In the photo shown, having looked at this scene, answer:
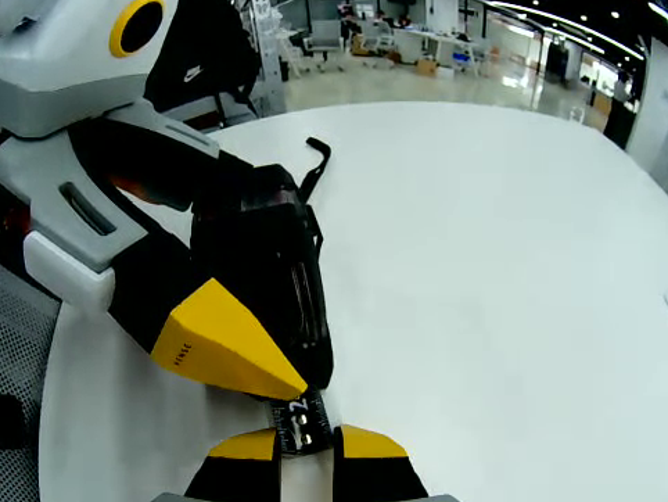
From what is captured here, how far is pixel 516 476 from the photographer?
9.4 centimetres

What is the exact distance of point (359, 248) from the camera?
198mm

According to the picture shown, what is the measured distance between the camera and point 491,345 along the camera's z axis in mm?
146

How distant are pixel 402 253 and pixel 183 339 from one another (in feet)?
0.492

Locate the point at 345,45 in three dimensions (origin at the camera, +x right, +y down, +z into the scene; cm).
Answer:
(27.3, -337.9, 395.1)

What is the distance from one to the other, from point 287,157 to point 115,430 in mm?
288

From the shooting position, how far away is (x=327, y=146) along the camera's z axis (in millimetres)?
299

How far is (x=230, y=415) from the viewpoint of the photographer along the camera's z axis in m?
0.127

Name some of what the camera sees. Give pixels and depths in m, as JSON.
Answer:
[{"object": "tape measure", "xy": [304, 425], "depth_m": 0.104}]

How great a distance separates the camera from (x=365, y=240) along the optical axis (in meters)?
0.203

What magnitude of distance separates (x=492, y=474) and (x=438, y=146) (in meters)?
0.309

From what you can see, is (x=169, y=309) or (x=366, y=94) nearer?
(x=169, y=309)

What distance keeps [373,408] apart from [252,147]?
303 mm

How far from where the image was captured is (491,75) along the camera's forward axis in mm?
3737

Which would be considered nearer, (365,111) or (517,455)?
(517,455)

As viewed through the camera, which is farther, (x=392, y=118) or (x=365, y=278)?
(x=392, y=118)

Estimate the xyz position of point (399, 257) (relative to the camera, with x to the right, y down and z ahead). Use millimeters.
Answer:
(44, 4, 192)

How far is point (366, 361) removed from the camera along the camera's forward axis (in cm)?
14.4
